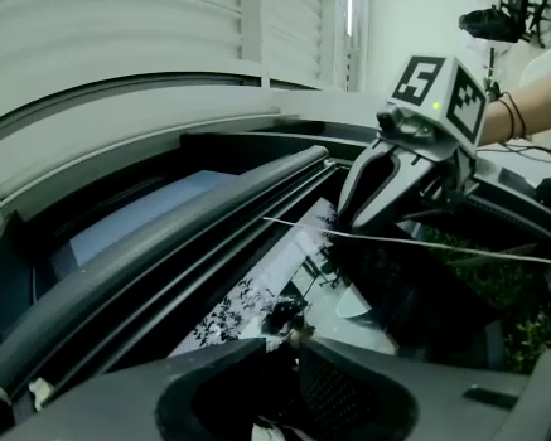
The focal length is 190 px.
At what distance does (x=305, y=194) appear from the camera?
0.352 metres

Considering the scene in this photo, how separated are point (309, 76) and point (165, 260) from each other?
2.944 metres

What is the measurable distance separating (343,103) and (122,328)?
145.3cm

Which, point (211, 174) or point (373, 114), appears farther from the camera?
point (373, 114)

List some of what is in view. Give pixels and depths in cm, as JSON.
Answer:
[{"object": "long dark bar", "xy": [168, 248], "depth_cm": 18.7}]

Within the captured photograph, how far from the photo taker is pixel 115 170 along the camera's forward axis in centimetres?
64.1

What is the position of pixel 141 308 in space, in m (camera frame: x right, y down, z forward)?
(-0.128, 0.080, 0.149)

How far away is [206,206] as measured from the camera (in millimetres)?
245

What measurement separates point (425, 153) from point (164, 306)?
0.947 feet

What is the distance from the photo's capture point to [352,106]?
3.655 ft

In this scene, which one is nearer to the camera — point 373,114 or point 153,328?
point 153,328

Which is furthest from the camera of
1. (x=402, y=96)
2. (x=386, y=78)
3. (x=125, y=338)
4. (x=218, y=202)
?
(x=386, y=78)

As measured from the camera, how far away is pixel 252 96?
1.158m

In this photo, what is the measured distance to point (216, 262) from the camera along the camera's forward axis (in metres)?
0.210

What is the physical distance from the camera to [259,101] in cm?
121.5

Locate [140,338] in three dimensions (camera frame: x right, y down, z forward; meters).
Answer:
(-0.122, 0.101, 0.131)

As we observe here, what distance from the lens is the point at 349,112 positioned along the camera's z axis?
114.2cm

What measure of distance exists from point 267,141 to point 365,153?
450mm
